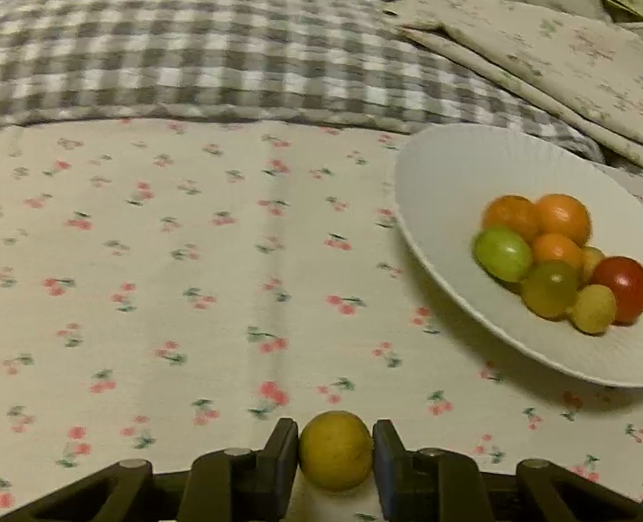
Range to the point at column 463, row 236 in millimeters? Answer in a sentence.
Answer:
The depth is 268 millimetres.
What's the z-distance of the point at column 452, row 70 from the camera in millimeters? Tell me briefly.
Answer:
Somewhere near 375 millimetres.
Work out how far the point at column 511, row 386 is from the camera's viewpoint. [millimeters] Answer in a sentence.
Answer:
I'd estimate 218 millimetres.
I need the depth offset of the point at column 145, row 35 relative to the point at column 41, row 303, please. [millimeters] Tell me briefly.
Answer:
114 millimetres behind.
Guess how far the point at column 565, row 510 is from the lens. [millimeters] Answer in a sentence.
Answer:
It's about 67 millimetres away.
